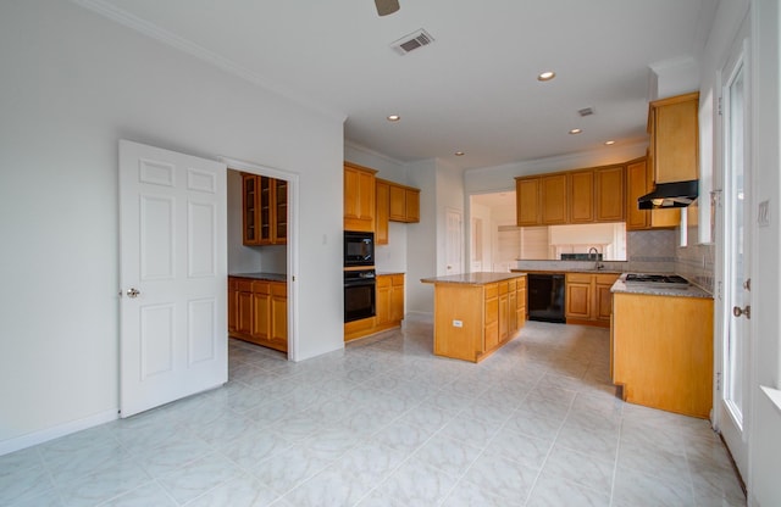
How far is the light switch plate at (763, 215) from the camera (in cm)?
141.9
